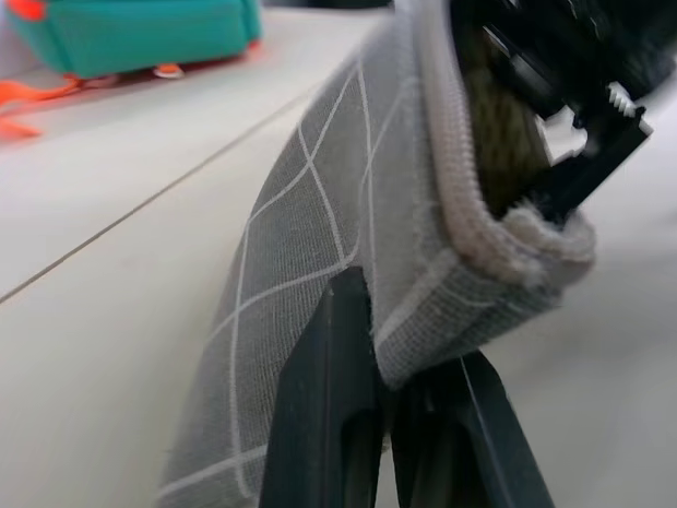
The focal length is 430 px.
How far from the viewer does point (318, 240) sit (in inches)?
4.54

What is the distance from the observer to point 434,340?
0.06 meters

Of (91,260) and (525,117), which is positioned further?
(91,260)

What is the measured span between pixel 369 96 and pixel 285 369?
82 millimetres

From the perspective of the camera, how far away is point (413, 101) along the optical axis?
7.1 cm

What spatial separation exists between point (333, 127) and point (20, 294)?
0.18m

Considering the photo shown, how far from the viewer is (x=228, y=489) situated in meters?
0.09

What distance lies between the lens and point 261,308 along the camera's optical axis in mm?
119

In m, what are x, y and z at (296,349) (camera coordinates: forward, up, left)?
(0.066, -0.015, 0.006)

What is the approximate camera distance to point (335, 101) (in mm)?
134

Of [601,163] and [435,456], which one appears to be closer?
[435,456]

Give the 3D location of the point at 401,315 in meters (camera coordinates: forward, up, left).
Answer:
(0.061, -0.009, -0.009)

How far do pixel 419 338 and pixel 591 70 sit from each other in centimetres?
10.8

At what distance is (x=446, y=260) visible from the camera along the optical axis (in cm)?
5.5

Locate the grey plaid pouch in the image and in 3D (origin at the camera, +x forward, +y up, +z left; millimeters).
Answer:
(322,255), at (112, 0, 4)

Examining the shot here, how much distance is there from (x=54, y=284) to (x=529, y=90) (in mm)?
225

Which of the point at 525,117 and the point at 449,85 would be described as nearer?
the point at 449,85

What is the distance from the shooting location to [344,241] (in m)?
0.11
